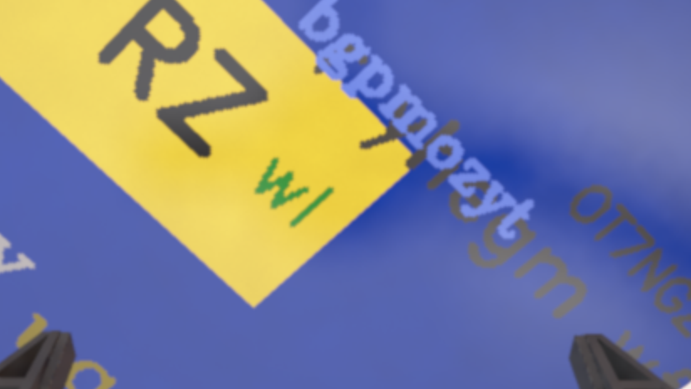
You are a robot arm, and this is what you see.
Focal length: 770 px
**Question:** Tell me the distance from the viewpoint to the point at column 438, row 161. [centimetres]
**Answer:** about 20.2 centimetres

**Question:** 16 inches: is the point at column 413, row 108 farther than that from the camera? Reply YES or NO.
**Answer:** NO

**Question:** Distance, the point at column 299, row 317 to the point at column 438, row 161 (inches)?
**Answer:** about 2.3 inches

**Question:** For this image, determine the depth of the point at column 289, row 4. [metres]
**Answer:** about 0.187 metres

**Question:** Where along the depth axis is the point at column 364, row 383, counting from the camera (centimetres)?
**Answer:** about 22.5 centimetres

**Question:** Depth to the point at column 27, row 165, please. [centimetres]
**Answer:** about 20.2 centimetres

